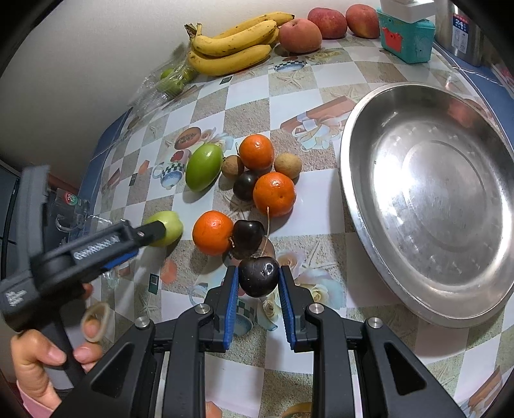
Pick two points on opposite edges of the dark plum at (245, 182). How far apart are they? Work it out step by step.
True size ≈ 2.7 cm
Edge pixels: (240, 199), (249, 171)
Size in pixels = √((249 - 240)² + (199 - 171)²) = 29 px
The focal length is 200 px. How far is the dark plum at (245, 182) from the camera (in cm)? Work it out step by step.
Distance = focal length · true size / size in pixels = 200 · 2.7 / 29 = 18.6 cm
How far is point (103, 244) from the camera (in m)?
0.098
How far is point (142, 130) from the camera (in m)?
0.343
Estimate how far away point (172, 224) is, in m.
0.197
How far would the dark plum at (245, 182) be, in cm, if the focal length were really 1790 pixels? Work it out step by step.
Distance = focal length · true size / size in pixels = 1790 · 2.7 / 29 = 166.7 cm
